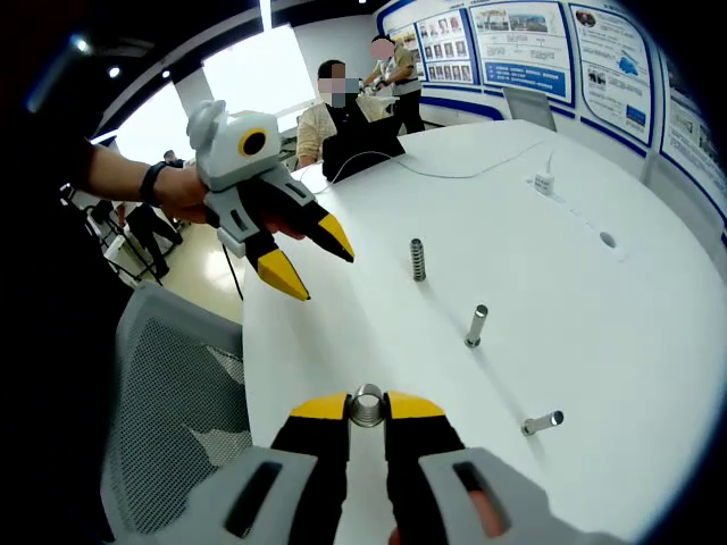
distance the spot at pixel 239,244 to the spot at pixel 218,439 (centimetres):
23.1
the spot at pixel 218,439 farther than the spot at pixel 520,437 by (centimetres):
4.6
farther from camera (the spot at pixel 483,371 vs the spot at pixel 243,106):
spot at pixel 243,106
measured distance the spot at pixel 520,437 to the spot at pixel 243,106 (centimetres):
450.6
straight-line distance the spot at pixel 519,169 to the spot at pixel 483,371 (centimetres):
48.3
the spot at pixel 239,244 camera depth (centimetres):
16.2
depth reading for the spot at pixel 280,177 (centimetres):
20.8
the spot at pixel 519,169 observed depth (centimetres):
43.2
